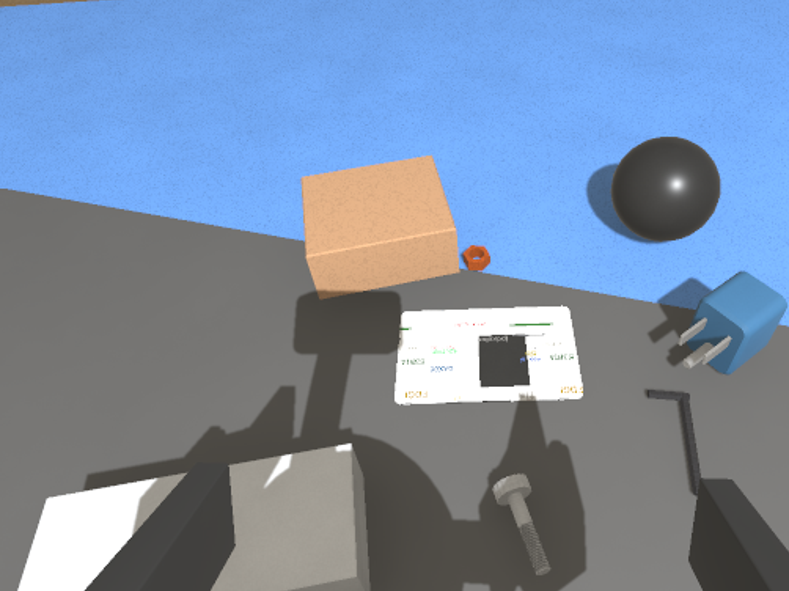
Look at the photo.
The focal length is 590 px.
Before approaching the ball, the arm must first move 3.9 inches to the right and 1.8 inches up.
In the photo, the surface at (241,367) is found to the left of the gripper.
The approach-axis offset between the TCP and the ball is 7.6 inches.
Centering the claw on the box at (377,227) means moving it 1.8 inches to the left and 1.0 inches up.
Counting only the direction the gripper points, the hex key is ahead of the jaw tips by 4.7 inches.
